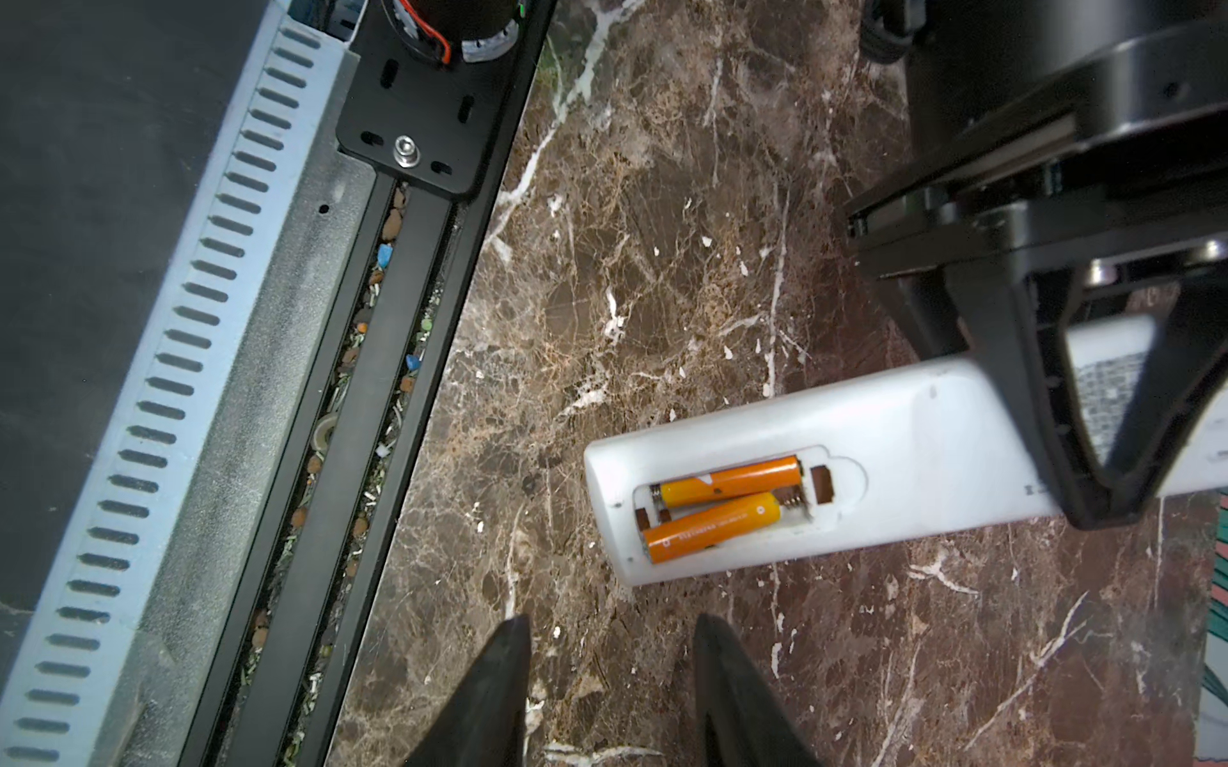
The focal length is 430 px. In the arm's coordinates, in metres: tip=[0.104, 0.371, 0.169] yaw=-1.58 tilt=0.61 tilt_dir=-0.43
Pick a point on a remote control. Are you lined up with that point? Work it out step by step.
Remote control: at (897, 459)
Spot straight below the gripper: (528, 515)
Gap right in the image ~ 0.091 m
Gap up in the image ~ 0.036 m
Image right, in the arm's axes = (cos(yaw), sin(yaw)) = (cos(-1.58), sin(-1.58)) = (-0.009, -1.000)
Image up, in the arm's axes = (-sin(yaw), cos(yaw)) = (1.000, -0.009)
Move = gap right * image right + gap up * image up = 0.091 * (-0.009, -1.000) + 0.036 * (1.000, -0.009) = (0.035, -0.091) m
Goal = tip + move = (0.104, 0.371) + (0.035, -0.091) = (0.139, 0.280) m
Length of the move = sqrt(0.035**2 + (-0.091)**2) = 0.097 m
Lined up (within 0.02 m)? 0.097 >= 0.02, so no
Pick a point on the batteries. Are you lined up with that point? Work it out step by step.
Batteries: at (730, 482)
Spot straight below the gripper: (528, 515)
Gap right in the image ~ 0.049 m
Gap up in the image ~ 0.028 m
Image right, in the arm's axes = (cos(yaw), sin(yaw)) = (cos(-1.58), sin(-1.58)) = (-0.009, -1.000)
Image up, in the arm's axes = (-sin(yaw), cos(yaw)) = (1.000, -0.009)
Move = gap right * image right + gap up * image up = 0.049 * (-0.009, -1.000) + 0.028 * (1.000, -0.009) = (0.028, -0.049) m
Goal = tip + move = (0.104, 0.371) + (0.028, -0.049) = (0.132, 0.322) m
Length of the move = sqrt(0.028**2 + (-0.049)**2) = 0.056 m
Lined up (within 0.02 m)? 0.056 >= 0.02, so no
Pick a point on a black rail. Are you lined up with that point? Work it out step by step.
Black rail: at (405, 328)
Spot straight below the gripper: (528, 515)
Gap right in the image ~ -0.067 m
Gap up in the image ~ 0.096 m
Image right, in the arm's axes = (cos(yaw), sin(yaw)) = (cos(-1.58), sin(-1.58)) = (-0.009, -1.000)
Image up, in the arm's axes = (-sin(yaw), cos(yaw)) = (1.000, -0.009)
Move = gap right * image right + gap up * image up = -0.067 * (-0.009, -1.000) + 0.096 * (1.000, -0.009) = (0.097, 0.066) m
Goal = tip + move = (0.104, 0.371) + (0.097, 0.066) = (0.201, 0.437) m
Length of the move = sqrt(0.097**2 + 0.066**2) = 0.117 m
Lined up (within 0.02 m)? 0.117 >= 0.02, so no
